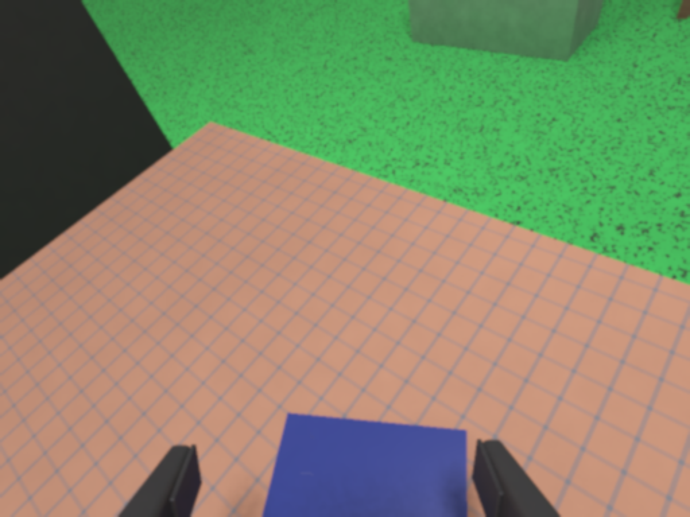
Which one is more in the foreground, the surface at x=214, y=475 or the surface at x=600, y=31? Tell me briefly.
The surface at x=214, y=475.

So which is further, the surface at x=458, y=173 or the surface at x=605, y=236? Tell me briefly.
The surface at x=458, y=173 sits farther back.

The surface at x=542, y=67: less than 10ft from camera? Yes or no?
yes

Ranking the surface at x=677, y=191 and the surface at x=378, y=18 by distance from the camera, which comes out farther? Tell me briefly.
It would be the surface at x=378, y=18.

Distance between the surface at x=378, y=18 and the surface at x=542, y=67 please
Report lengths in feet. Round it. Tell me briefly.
The distance is about 3ft.

